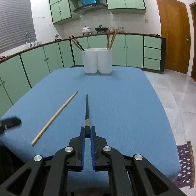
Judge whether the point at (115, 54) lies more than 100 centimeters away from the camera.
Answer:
Yes
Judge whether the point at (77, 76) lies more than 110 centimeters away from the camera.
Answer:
No
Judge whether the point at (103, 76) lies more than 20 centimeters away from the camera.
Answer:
Yes
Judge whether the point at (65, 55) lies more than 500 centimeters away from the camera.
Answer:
No
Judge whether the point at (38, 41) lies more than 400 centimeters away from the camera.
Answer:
No
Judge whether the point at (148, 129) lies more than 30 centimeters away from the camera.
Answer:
No
